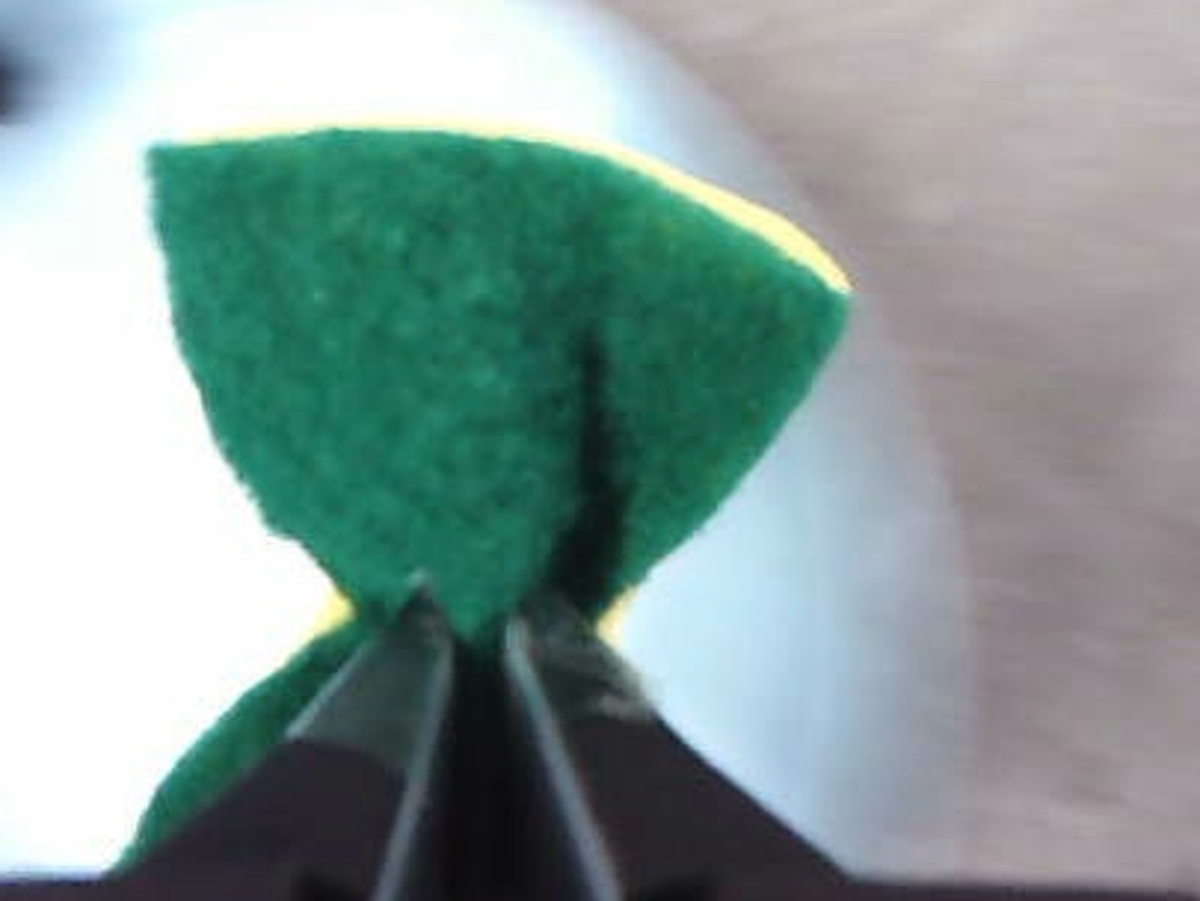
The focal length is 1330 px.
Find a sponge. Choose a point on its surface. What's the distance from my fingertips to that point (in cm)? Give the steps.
Where the fingertips would meet: pixel (478, 618), depth ≈ 13.4 cm
Sponge: pixel (493, 363), depth ≈ 12.7 cm
Forward = object depth − fingertip depth = 12.7 − 13.4 = -0.7 cm
Right of the fingertips ≈ 0.1 cm
Down from the fingertips ≈ -2.6 cm
Straight-line distance = √(forward² + right² + down²) = √((-0.7)² + 0.1² + (-2.6)²) = 2.7 cm
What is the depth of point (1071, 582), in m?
0.27
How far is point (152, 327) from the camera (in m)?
0.29
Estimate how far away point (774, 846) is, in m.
0.08
